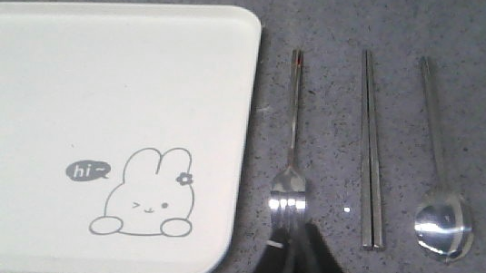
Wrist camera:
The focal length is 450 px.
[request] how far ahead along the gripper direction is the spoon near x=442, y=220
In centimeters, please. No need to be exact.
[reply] 16 centimeters
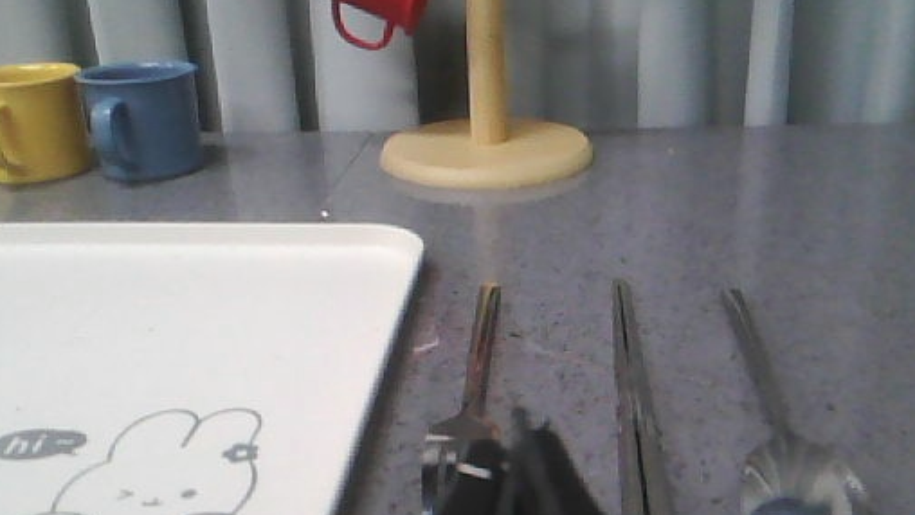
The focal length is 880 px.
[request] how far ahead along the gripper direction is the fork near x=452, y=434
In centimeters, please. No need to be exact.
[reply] 15 centimeters
